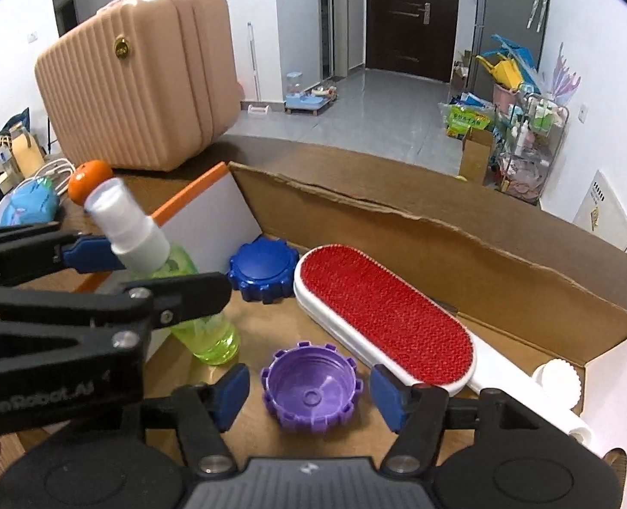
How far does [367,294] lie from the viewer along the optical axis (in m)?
0.19

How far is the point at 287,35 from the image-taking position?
220.3cm

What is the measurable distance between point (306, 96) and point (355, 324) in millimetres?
2765

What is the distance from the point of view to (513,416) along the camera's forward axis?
6.9 cm

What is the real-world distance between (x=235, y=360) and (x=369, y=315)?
0.09m

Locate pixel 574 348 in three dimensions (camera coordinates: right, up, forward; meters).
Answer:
(0.187, -0.060, 0.163)

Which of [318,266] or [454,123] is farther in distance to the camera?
[454,123]

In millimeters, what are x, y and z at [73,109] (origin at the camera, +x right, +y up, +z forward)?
(-333, 219, 321)

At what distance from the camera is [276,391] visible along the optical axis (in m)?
0.16

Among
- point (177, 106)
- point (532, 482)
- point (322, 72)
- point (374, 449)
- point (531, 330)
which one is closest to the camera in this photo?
point (532, 482)

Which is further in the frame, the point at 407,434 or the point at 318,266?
the point at 318,266

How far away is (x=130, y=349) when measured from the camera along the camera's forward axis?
0.07 metres

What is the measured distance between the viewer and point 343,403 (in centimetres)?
15.7

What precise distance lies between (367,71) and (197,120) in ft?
14.16

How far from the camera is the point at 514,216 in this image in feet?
0.98

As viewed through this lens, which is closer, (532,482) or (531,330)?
(532,482)

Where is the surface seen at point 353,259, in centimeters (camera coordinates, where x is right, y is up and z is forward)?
(2.7, -0.3, 21.0)

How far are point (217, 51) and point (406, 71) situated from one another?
14.314 ft

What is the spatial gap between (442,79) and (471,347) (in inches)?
179.27

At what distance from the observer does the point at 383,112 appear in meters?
2.58

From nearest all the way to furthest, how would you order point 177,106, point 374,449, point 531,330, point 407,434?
1. point 407,434
2. point 374,449
3. point 531,330
4. point 177,106

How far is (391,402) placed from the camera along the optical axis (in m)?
0.10

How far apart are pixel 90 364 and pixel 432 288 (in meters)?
0.20
